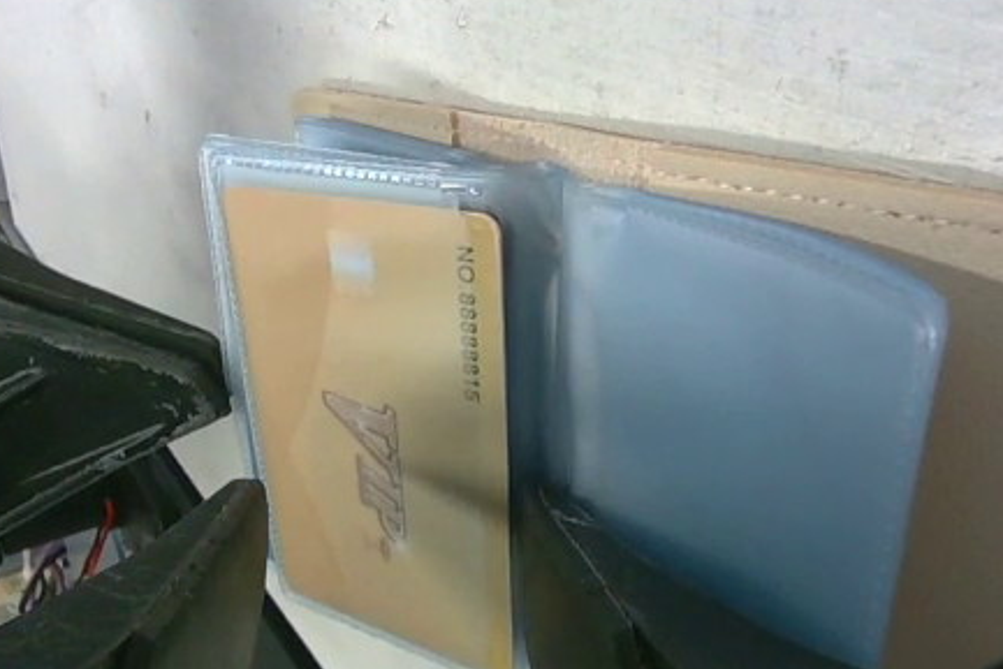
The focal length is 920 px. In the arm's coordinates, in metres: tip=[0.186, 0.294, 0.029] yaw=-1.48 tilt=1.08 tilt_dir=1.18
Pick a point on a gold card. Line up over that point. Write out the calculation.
Gold card: at (371, 299)
Going straight down, the gripper lands at: (424, 492)
Error right in the picture ≈ -0.009 m
Error up in the picture ≈ 0.032 m
Picture right, in the arm's axes = (cos(yaw), sin(yaw)) = (cos(-1.48), sin(-1.48)) = (0.091, -0.996)
Picture up, in the arm's axes = (-sin(yaw), cos(yaw)) = (0.996, 0.091)
Move = error right × picture right + error up × picture up = -0.009 × (0.091, -0.996) + 0.032 × (0.996, 0.091) = (0.031, 0.012) m
Goal = tip + move = (0.186, 0.294) + (0.031, 0.012) = (0.217, 0.306) m
Distance to move = √(0.031² + 0.012²) = 0.033 m
Lined up to begin with (within 0.02 m)? 0.033 ≥ 0.02, so no
